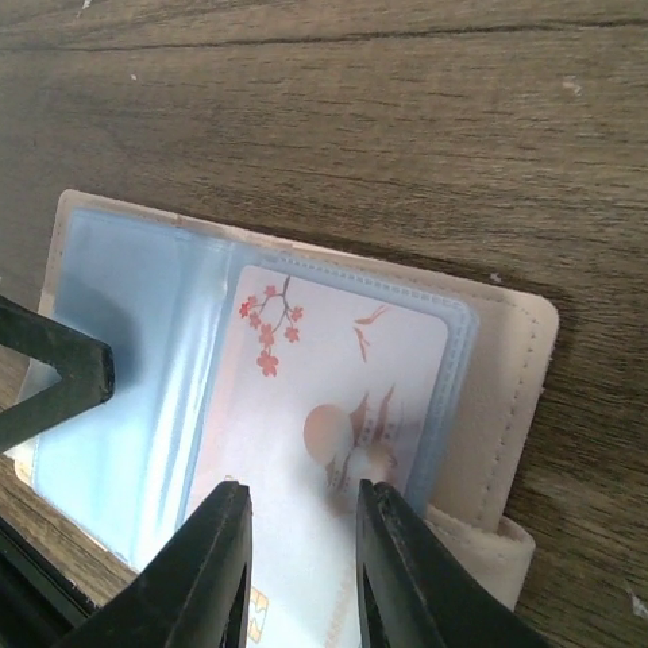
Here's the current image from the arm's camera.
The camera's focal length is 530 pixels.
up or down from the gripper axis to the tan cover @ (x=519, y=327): up
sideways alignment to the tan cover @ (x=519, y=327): right 3.9 centimetres
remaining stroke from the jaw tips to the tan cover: 1.6 centimetres
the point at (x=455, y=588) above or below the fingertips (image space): below
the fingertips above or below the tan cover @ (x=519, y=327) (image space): below
